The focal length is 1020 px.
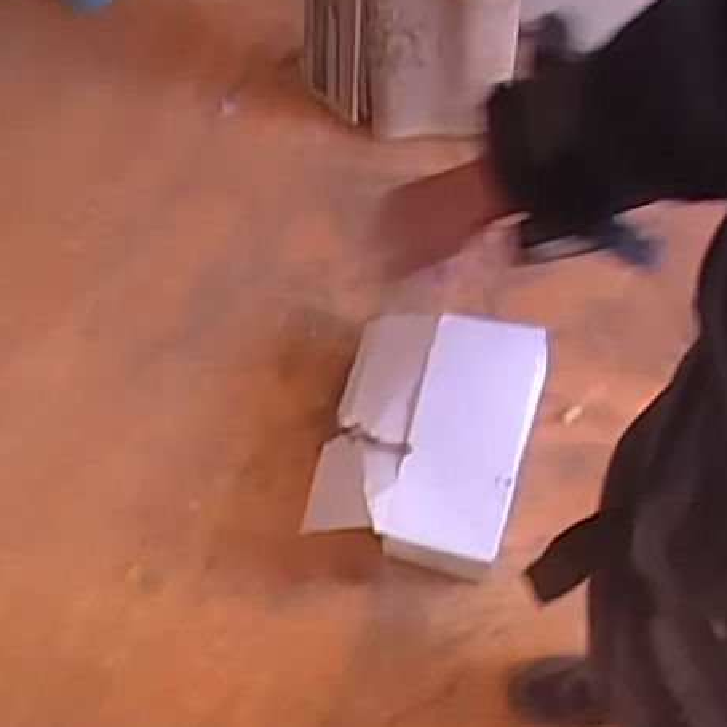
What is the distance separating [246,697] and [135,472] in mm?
378

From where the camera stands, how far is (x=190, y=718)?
1424 millimetres

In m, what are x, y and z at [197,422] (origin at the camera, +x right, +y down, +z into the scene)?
(-0.256, 0.093, 1.588)

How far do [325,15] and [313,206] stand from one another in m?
0.32

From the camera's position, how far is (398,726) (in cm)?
140.1

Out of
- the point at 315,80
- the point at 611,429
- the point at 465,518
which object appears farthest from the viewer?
the point at 315,80

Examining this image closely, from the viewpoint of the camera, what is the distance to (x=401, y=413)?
145.3cm

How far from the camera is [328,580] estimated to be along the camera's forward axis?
1.49 m

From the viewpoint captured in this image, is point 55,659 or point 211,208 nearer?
point 55,659

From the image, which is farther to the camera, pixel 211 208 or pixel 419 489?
pixel 211 208

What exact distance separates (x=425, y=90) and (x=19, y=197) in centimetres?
70.9

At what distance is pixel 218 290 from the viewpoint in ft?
5.86

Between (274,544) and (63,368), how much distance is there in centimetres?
47.5

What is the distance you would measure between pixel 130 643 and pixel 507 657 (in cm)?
54.4

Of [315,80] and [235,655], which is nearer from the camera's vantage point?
[235,655]

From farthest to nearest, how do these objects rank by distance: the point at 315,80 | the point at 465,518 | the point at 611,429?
the point at 315,80 > the point at 611,429 > the point at 465,518

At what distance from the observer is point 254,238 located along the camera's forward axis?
1.81m

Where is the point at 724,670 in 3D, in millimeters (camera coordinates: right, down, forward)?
(141, 120, 382)

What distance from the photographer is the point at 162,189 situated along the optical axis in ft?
5.94

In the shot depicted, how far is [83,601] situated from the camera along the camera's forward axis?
1487 millimetres

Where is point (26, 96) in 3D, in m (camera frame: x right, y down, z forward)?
(-0.577, -0.456, 1.826)

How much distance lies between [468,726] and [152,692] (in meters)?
0.45

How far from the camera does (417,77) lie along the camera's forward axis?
1752 millimetres
